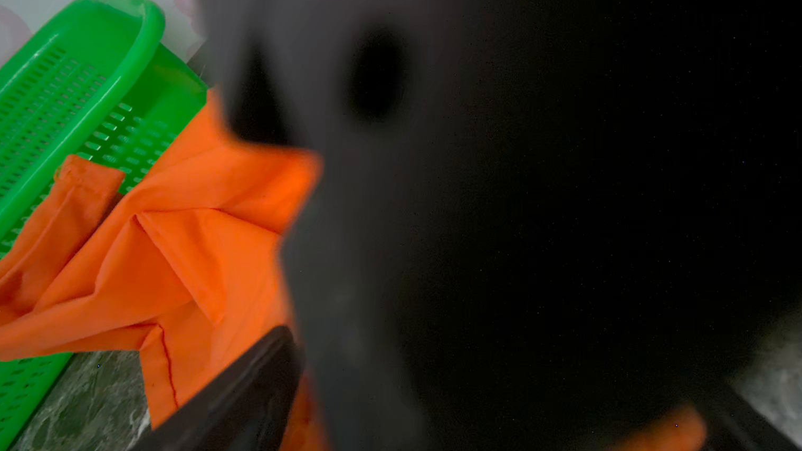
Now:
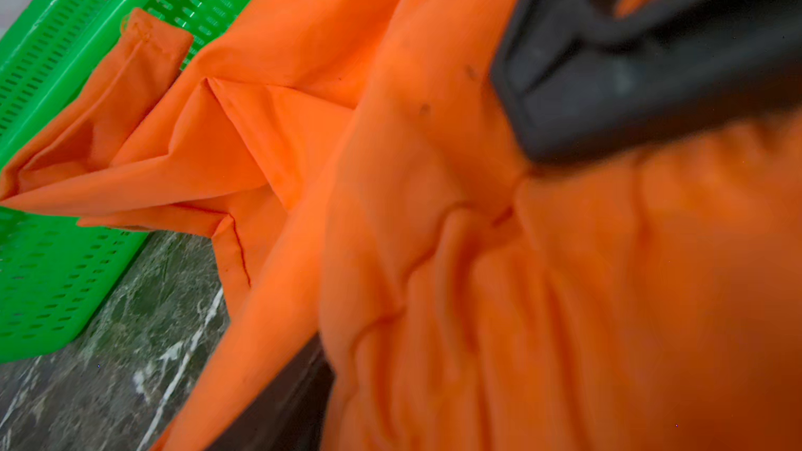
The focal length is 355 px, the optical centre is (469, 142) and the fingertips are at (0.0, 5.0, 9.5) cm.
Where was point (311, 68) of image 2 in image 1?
[236, 193]
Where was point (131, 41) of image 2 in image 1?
[64, 189]
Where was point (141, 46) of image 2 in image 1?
[73, 192]
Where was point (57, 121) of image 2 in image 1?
out of view
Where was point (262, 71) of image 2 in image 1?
[190, 201]
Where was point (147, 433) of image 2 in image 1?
out of view
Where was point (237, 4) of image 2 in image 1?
[171, 126]
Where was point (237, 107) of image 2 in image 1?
[164, 236]
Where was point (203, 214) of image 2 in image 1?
[130, 331]
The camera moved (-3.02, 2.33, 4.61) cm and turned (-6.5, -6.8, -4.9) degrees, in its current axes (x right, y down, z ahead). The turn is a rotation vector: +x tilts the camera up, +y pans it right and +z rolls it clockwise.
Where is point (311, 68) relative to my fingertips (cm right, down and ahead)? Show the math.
Same point in image 1: (236, 193)
Lens distortion: small, but non-square pixels can throw off triangulation
Depth by eye ≈ 17.2 cm
Right of the camera ≈ -7.6 cm
Down from the camera ≈ -3.3 cm
From the fingertips = (right, down, depth) - fingertips = (-7.6, -3.3, 17.2) - (0.0, 5.0, 9.5) = (-7.6, -8.3, 7.7) cm
Between the fingers? no
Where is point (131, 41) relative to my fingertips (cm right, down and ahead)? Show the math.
Same point in image 1: (64, 189)
Lens distortion: small, but non-square pixels can throw off triangulation
Depth by eye ≈ 16.8 cm
Right of the camera ≈ -16.0 cm
Down from the camera ≈ -4.5 cm
From the fingertips = (right, down, depth) - fingertips = (-16.0, -4.5, 16.8) - (0.0, 5.0, 9.5) = (-16.0, -9.5, 7.3) cm
Between the fingers? no
